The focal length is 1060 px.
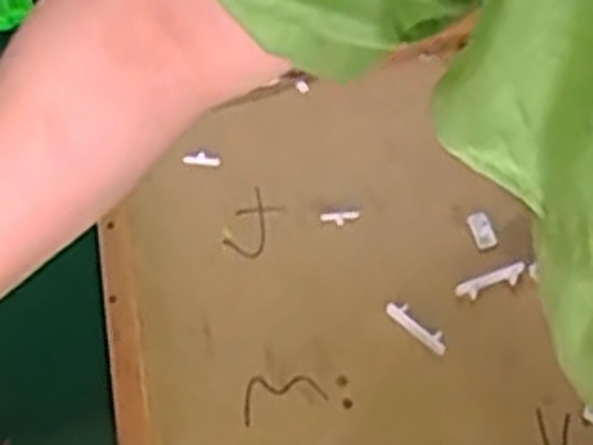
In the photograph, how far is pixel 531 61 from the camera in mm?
316

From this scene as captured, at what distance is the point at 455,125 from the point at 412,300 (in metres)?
0.251

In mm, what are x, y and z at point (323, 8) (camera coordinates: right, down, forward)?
(8, -69, 354)

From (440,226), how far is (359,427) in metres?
0.125

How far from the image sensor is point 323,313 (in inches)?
22.46

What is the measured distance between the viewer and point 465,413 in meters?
0.547

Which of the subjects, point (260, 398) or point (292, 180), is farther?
point (292, 180)

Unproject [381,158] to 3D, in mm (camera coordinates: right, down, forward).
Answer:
(49, -37, 634)

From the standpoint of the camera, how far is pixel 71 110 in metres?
0.409

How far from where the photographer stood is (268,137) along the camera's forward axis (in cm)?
62.8

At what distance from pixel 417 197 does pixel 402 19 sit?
227 millimetres

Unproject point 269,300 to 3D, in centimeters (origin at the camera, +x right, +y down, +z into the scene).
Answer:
(-1.4, 4.2, 57.2)

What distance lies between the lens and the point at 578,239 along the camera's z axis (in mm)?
335

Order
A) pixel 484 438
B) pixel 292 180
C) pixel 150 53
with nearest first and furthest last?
pixel 150 53, pixel 484 438, pixel 292 180

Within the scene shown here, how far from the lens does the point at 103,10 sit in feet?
1.315

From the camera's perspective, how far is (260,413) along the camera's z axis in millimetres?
539

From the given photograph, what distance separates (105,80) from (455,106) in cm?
15.0

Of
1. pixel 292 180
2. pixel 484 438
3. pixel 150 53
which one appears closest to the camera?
pixel 150 53

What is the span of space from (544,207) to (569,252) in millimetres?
21

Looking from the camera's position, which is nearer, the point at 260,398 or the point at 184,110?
the point at 184,110

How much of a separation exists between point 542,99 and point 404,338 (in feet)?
0.826

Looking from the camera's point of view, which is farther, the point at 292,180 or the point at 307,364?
the point at 292,180

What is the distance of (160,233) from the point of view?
582 millimetres
